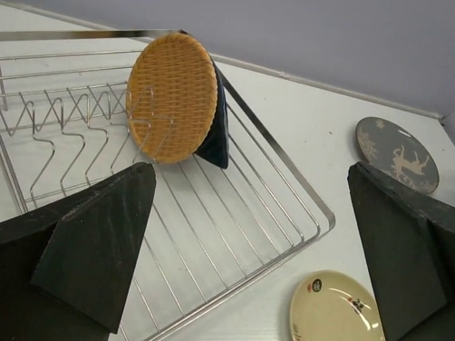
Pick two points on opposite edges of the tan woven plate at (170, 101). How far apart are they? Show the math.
Physical size ≈ 17.2 cm
Opposite edges: (167, 162), (175, 34)
Size in pixels = √((175 − 167)² + (162 − 34)²) = 128 px
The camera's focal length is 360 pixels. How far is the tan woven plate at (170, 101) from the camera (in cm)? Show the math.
Distance = focal length × physical size / size in pixels = 360 × 17.2 / 128 = 48.4 cm
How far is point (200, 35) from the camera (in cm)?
76.3
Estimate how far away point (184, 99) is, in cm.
46.5
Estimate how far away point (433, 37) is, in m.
0.85
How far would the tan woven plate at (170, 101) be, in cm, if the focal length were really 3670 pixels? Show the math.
Distance = focal length × physical size / size in pixels = 3670 × 17.2 / 128 = 493.2 cm
